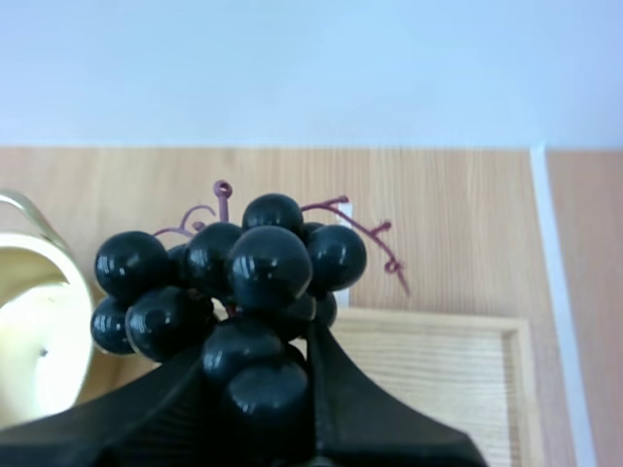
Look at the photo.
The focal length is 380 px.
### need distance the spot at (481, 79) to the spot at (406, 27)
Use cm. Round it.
~7 centimeters

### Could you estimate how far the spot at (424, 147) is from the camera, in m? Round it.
~0.33 meters

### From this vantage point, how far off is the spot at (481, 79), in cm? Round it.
~25 centimeters

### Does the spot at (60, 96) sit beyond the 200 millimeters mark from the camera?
yes

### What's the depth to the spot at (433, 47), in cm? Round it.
~23 centimeters

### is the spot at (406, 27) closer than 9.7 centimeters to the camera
no

